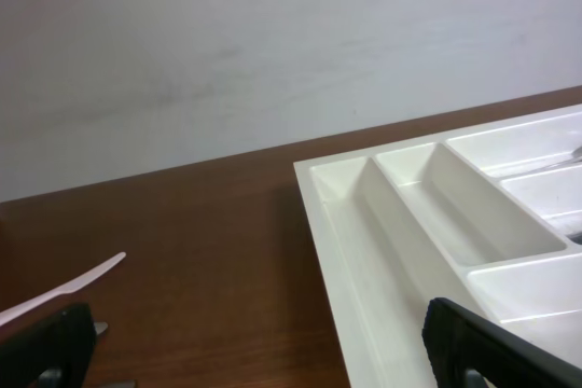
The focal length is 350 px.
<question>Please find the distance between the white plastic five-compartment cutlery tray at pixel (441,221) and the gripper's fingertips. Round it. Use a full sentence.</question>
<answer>The white plastic five-compartment cutlery tray lies roughly 33 centimetres from the fingertips.</answer>
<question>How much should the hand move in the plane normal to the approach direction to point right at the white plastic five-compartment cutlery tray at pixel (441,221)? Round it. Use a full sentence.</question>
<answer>In the tool frame, pointing the fingers straight at the white plastic five-compartment cutlery tray at pixel (441,221) calls for a shift of 19 centimetres to the right and 11 centimetres down.</answer>
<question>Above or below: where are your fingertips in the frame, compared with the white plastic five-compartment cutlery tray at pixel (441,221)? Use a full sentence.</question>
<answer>In the frame, the fingertips are below the white plastic five-compartment cutlery tray at pixel (441,221).</answer>
